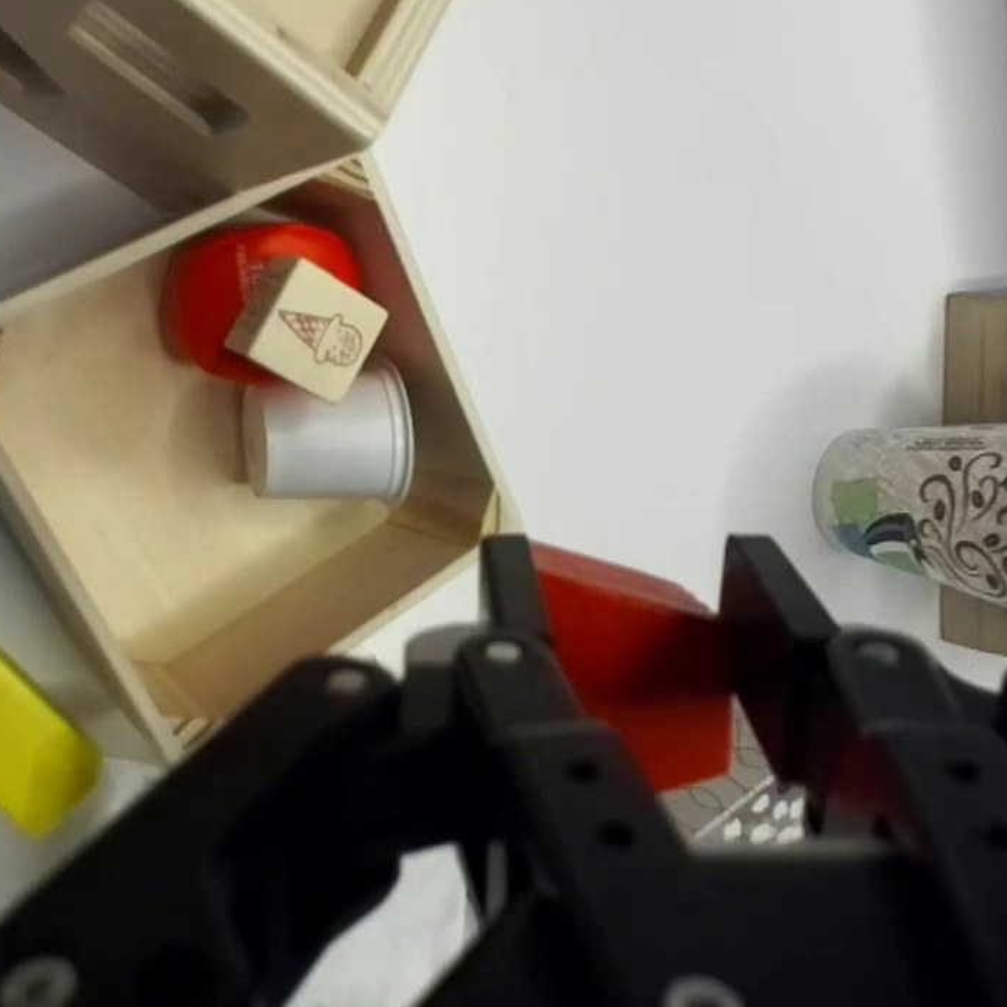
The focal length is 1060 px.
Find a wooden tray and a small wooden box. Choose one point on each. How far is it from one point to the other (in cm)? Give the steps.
Wooden tray: at (212, 581), depth ≈ 35.7 cm
Small wooden box: at (212, 73), depth ≈ 21.9 cm
Difference across the image ≈ 12.0 cm
Depth difference = 35.7 − 21.9 = 13.8 cm
Straight-line distance = √(difference across the image² + depth difference²) = √(12.0² + 13.8²) = 18.3 cm
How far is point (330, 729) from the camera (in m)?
0.111
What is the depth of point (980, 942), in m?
0.075
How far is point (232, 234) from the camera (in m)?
0.311
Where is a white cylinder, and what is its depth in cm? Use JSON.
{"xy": [328, 450], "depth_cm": 33.0}
